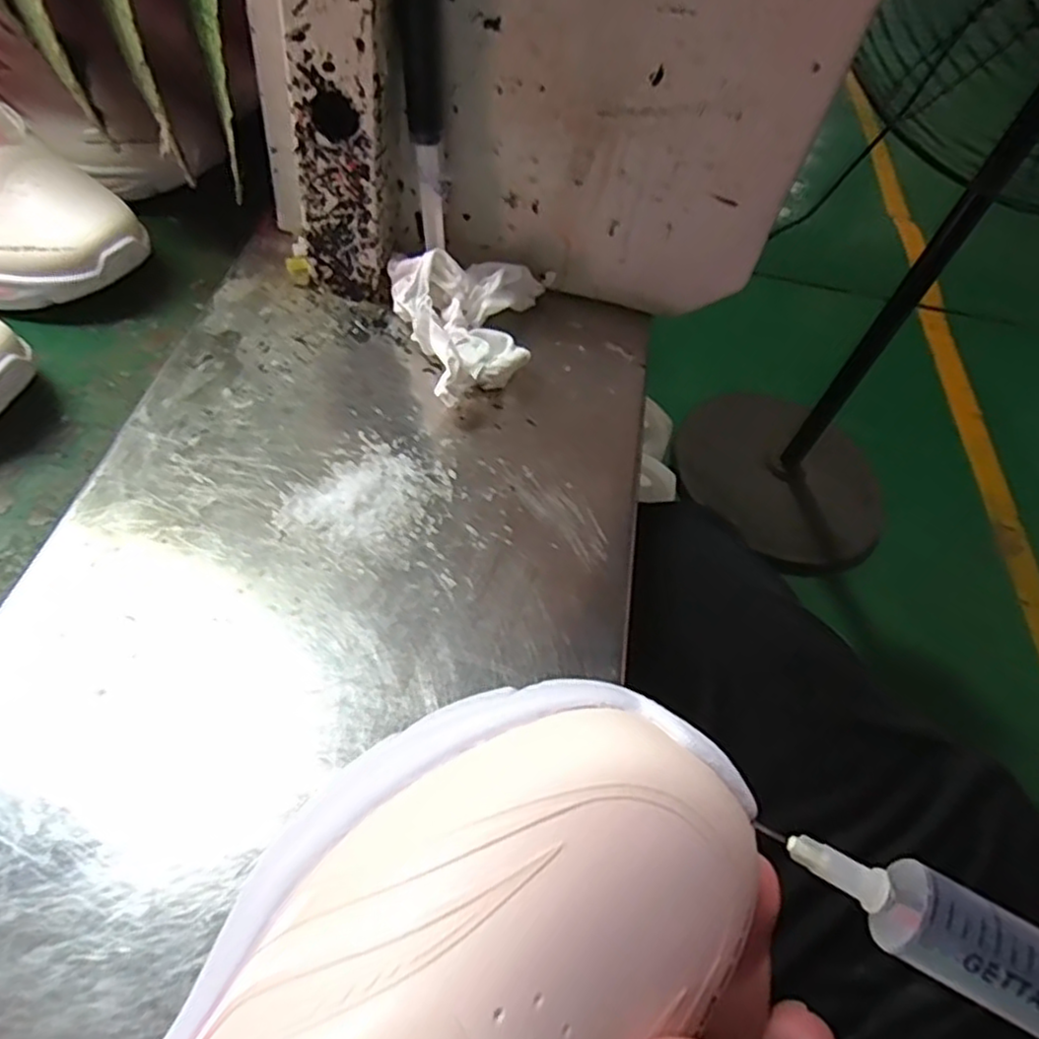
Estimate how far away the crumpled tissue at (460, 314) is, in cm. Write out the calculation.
Opposite edges: (389, 276), (551, 277)
Actual size ≈ 8.3 cm
Size in the image = √((551 - 389)² + (277 - 276)²) = 162 px
Focal length ≈ 710 px
Distance from the camera = focal length × actual size / size in the image = 710 × 8.3 / 162 = 36.4 cm
